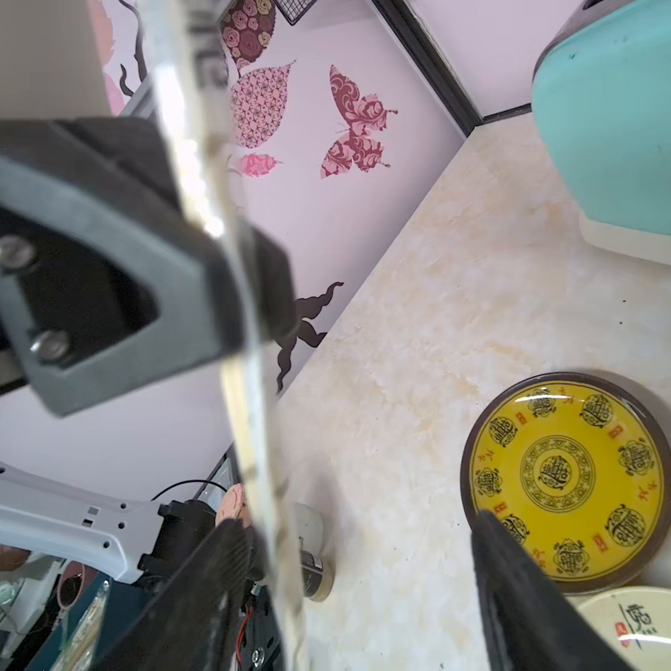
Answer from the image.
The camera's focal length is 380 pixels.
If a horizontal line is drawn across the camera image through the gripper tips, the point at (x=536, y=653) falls below it.
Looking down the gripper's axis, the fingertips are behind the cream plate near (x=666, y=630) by 5.0cm.
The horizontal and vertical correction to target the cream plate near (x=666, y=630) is 16.5cm to the right and 13.9cm down.
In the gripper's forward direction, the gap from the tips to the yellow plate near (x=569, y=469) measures 14.5cm.
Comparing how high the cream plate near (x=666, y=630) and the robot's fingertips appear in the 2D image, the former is lower.
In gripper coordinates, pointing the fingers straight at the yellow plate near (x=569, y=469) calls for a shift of 15.8cm to the right and 13.0cm down.
